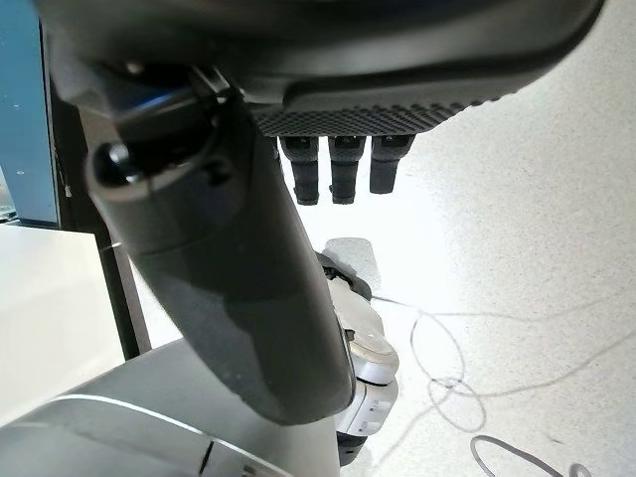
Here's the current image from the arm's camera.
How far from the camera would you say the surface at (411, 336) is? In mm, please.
The camera is 641 mm from the surface at (411, 336).
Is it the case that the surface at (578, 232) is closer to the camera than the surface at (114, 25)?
no
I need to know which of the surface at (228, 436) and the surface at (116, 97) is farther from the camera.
I think the surface at (228, 436).
